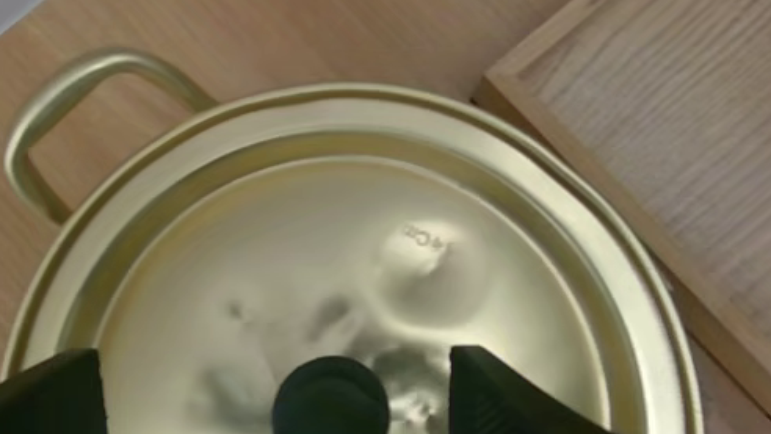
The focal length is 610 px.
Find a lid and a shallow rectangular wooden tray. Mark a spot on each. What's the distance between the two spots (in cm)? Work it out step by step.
Lid: pixel (380, 226), depth ≈ 15.8 cm
Shallow rectangular wooden tray: pixel (676, 82), depth ≈ 22.3 cm
Offset in the image plane ≈ 12.5 cm
Depth offset = 22.3 - 15.8 = 6.5 cm
Distance = √(offset in the image plane² + depth offset²) = √(12.5² + 6.5²) = 14.1 cm
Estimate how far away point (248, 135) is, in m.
0.159
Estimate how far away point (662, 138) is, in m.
0.220
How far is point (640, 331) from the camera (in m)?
0.147
